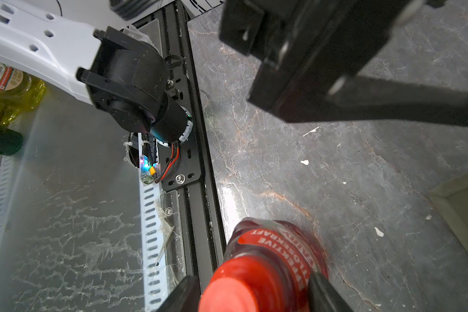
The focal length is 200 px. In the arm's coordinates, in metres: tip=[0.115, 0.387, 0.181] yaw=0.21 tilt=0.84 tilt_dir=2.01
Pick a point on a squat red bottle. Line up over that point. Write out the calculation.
Squat red bottle: pixel (282, 248)
Going straight down, the gripper lands at: (253, 283)
Offset right in the image ≈ 0.014 m
Offset up in the image ≈ 0.016 m
Image right, in the arm's axes = (cos(yaw), sin(yaw)) = (cos(0.21), sin(0.21)) = (0.978, 0.208)
Image up, in the arm's axes = (-sin(yaw), cos(yaw)) = (-0.208, 0.978)
Move = offset right · image right + offset up · image up = 0.014 · (0.978, 0.208) + 0.016 · (-0.208, 0.978) = (0.010, 0.019) m
Goal = tip + move = (0.115, 0.387) + (0.010, 0.019) = (0.125, 0.406) m
Length of the move = √(0.010² + 0.019²) = 0.021 m
Already lined up (within 0.02 m)? 0.021 ≥ 0.02, so no
